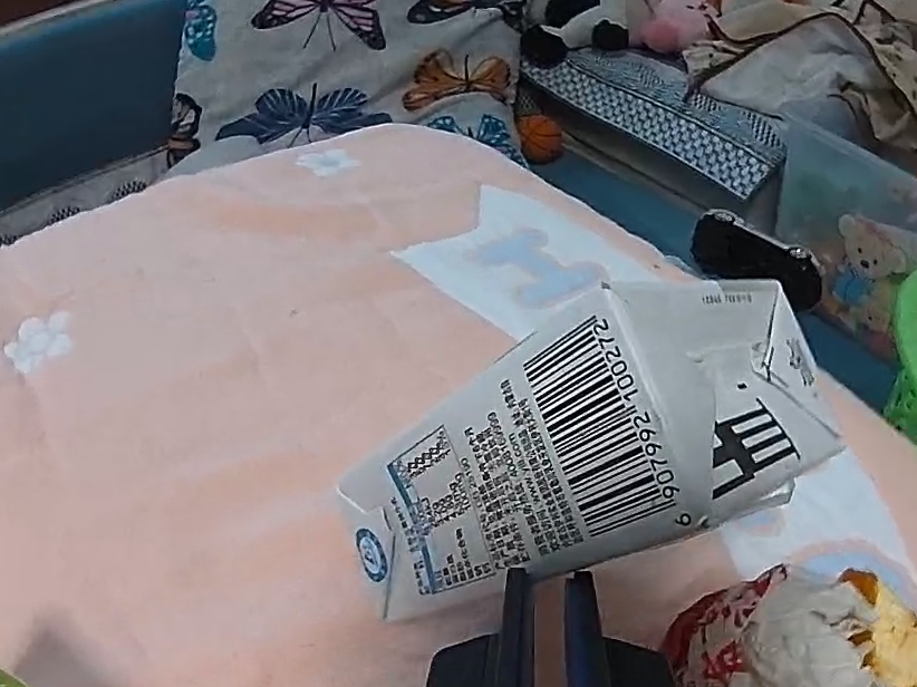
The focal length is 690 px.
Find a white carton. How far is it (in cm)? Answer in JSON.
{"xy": [662, 412], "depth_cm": 9.8}
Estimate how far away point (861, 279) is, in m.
0.771
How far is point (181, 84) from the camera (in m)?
0.847
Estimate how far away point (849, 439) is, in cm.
25.9
